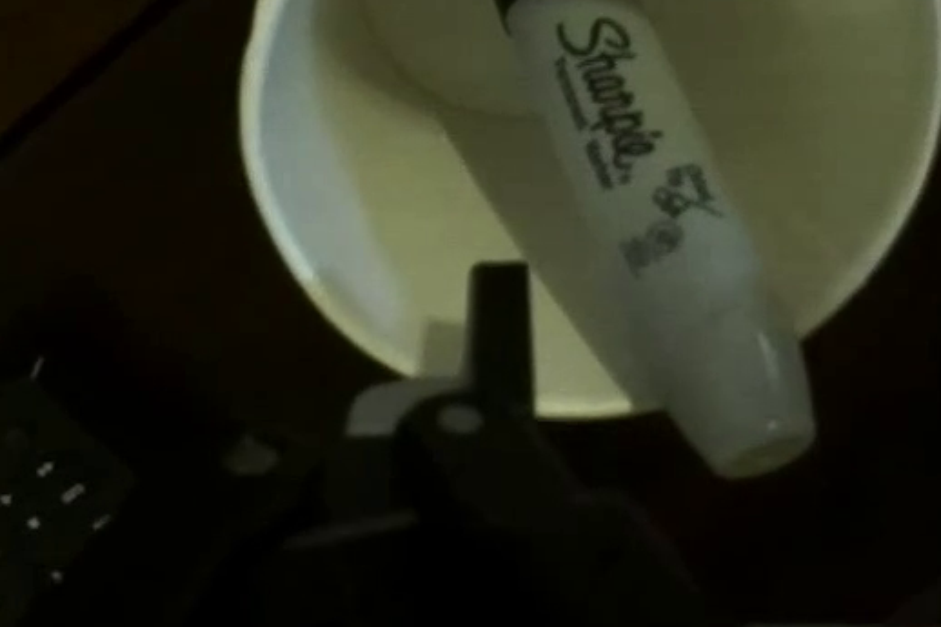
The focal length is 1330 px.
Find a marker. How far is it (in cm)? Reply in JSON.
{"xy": [714, 342], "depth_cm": 16.9}
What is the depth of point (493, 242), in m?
0.213
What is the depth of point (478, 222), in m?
0.219
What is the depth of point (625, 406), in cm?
18.0
